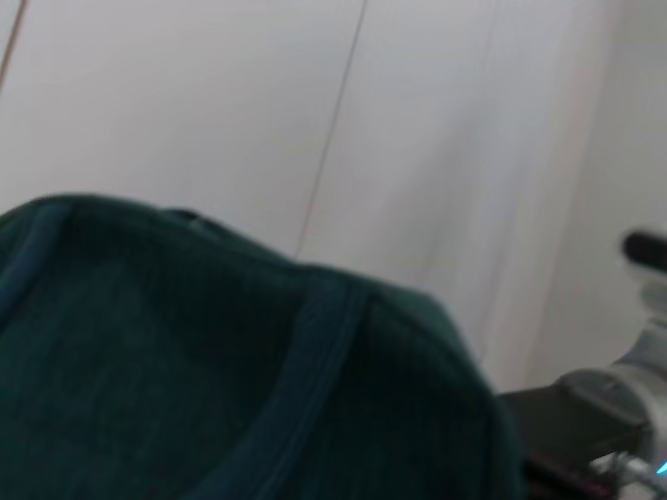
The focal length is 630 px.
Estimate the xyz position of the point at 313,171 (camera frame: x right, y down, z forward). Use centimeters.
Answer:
(-1.6, -9.5, 73.7)

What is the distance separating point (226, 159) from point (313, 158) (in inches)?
5.48

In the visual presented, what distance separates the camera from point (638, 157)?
160.2 cm

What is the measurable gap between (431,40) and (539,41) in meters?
0.443

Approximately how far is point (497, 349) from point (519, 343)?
0.500 ft

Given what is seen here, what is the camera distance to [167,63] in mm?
543

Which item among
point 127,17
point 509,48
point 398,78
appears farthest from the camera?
point 509,48

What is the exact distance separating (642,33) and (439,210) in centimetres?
102.1

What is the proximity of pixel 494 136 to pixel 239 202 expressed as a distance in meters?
0.663

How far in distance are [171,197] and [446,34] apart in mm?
544

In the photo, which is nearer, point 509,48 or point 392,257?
point 392,257

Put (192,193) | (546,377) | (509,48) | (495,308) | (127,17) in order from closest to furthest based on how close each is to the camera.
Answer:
(127,17)
(192,193)
(509,48)
(495,308)
(546,377)

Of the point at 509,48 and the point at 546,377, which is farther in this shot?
the point at 546,377

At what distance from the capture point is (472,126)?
1066 millimetres

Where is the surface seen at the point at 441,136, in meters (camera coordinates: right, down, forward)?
(0.177, -0.180, 0.984)

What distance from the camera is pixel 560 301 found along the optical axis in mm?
1640

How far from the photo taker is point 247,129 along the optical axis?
637 millimetres

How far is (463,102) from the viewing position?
102.1 cm

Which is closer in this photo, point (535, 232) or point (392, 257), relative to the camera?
point (392, 257)

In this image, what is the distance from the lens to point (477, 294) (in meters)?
1.255

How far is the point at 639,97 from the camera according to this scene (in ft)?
5.347

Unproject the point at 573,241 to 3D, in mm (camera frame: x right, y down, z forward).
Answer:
(638, -31, 1651)

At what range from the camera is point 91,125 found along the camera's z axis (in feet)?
1.632
